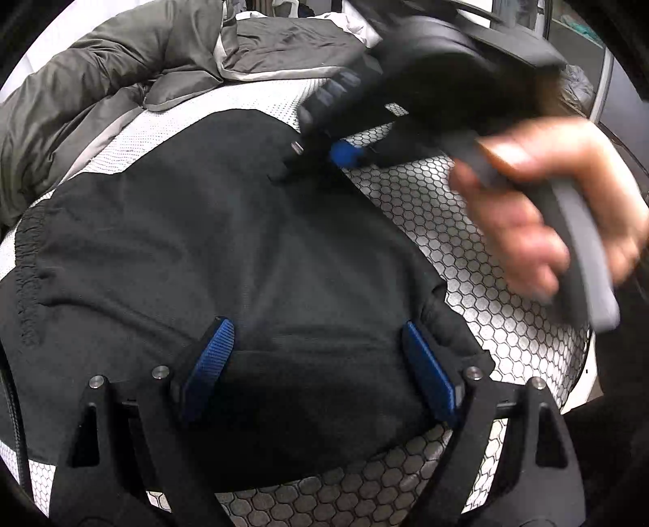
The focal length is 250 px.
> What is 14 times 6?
84
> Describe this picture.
A hand holds a black device above dark fabric lying on a white surface with a honeycomb pattern, with black and blue gripper jaws in the foreground and a grey padded garment or cover behind.
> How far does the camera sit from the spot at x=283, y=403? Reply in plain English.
I'd estimate 0.116 metres.
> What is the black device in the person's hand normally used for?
It looks like a hand-held gripper, which is used to grasp and pick up objects.
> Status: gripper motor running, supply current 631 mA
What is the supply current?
631 mA
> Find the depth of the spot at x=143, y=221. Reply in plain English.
Approximately 0.172 metres.
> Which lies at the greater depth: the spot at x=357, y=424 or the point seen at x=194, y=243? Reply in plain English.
The point seen at x=194, y=243 is the more distant one.
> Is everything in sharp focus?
No, the hand and the device it holds are blurred, while the cloth is fairly clear.
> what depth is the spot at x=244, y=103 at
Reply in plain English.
That's 0.413 metres.
